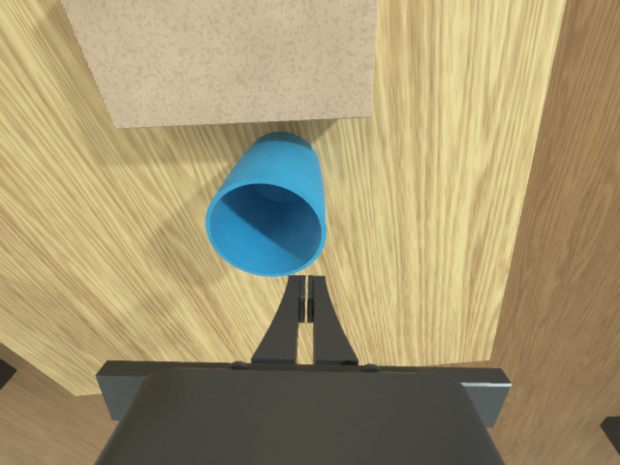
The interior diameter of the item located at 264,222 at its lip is 6.6 centimeters.
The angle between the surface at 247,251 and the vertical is 1 deg.
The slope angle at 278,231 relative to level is 87 deg.
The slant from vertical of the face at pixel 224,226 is 1 deg.
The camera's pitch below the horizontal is 54 deg.
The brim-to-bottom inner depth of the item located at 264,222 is 8.6 centimeters.
